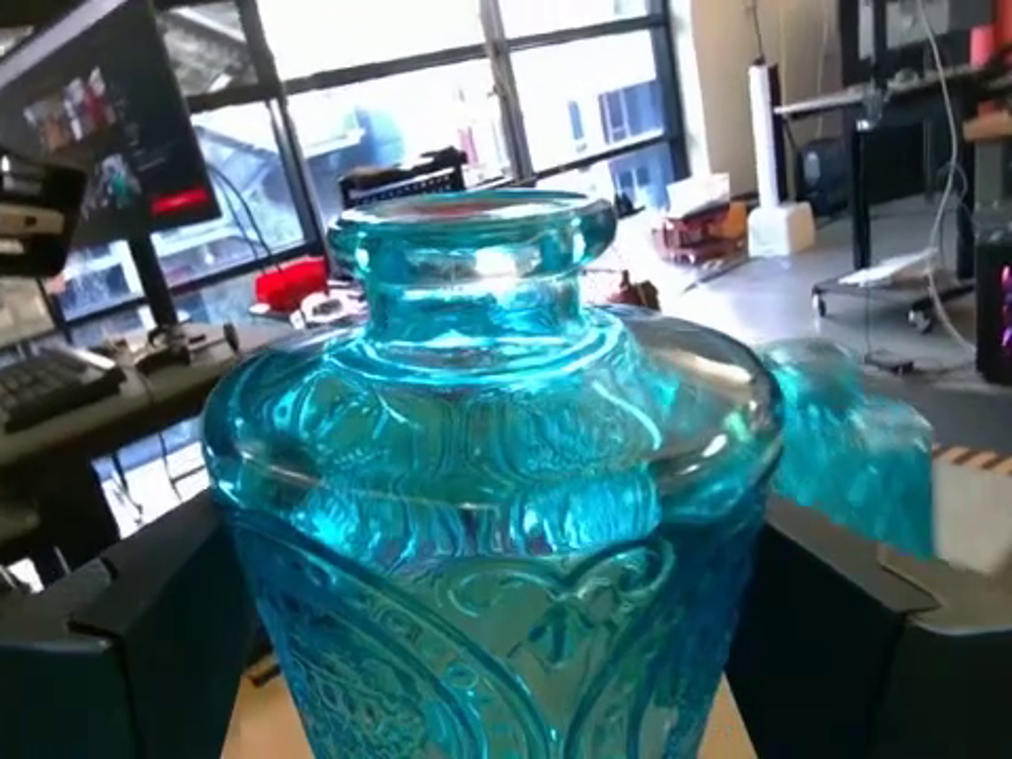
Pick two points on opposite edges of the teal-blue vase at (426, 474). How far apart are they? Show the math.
True size ≈ 5.8 cm
Opposite edges: (211, 474), (770, 474)
Apparent size = 770 - 211 = 559 px
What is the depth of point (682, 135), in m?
4.64
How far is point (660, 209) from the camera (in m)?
4.58
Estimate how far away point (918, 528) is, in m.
0.21
